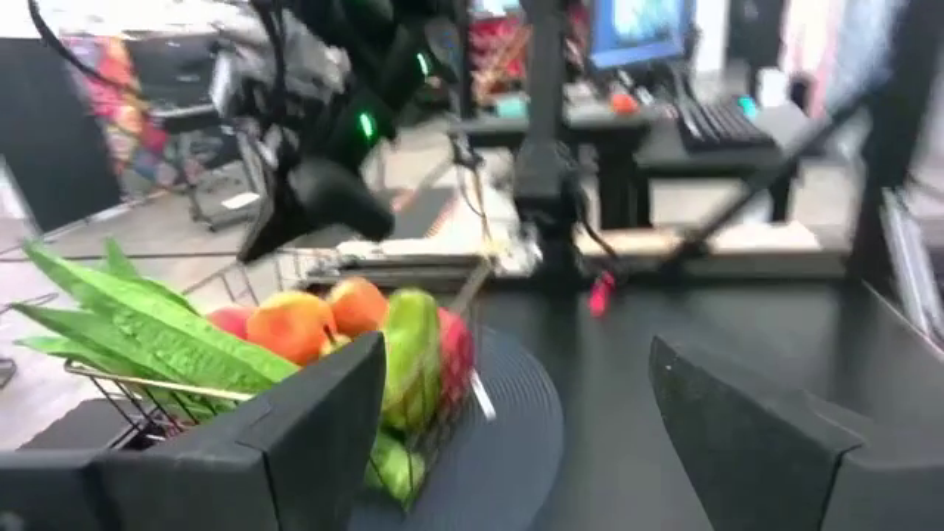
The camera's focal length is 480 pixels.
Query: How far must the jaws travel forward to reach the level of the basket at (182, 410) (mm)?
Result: 199 millimeters
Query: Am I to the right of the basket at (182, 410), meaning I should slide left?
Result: yes
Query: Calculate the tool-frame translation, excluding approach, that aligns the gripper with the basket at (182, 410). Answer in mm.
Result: left 230 millimeters, down 164 millimeters
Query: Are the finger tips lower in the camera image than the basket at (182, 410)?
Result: no
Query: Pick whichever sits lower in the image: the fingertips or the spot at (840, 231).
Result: the fingertips
